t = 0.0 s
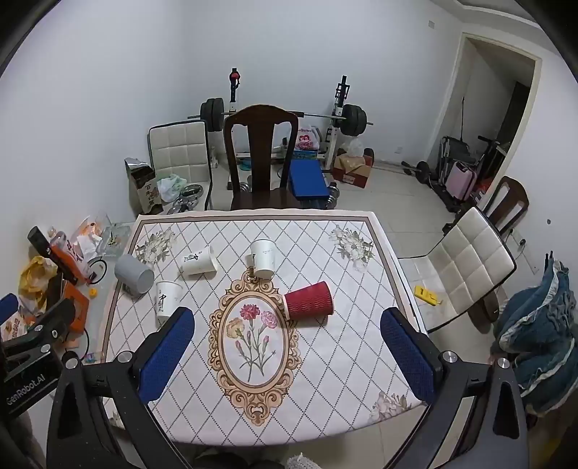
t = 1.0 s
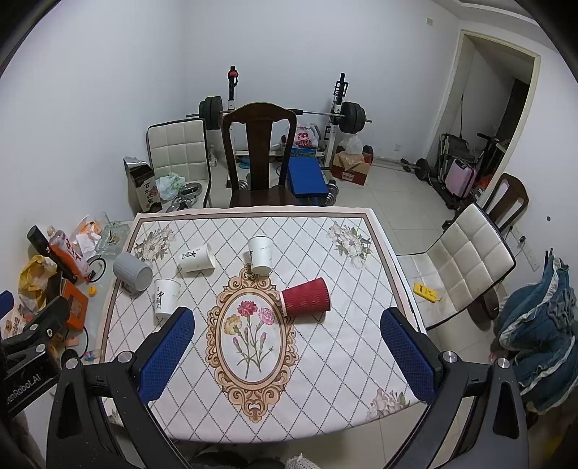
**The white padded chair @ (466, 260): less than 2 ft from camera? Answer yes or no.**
No.

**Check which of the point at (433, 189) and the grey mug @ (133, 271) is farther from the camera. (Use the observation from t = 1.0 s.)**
Farther: the point at (433, 189)

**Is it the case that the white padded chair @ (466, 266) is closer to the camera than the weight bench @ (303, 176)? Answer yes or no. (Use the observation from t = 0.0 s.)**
Yes.

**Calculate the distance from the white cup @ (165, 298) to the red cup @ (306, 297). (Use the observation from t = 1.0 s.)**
1 ft

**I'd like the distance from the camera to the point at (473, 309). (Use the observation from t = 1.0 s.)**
Approximately 4 ft.

